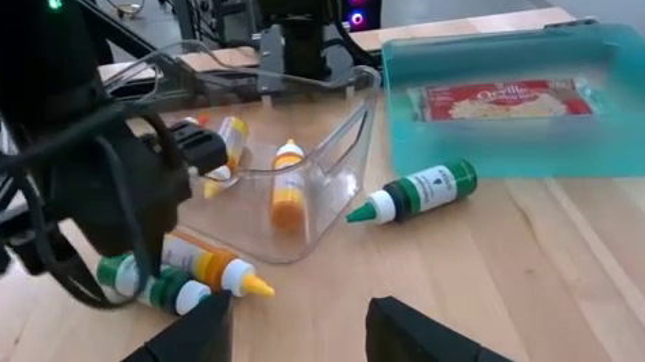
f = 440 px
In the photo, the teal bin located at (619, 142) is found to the right of the gripper.
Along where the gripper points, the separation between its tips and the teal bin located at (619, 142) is 281 millimeters.
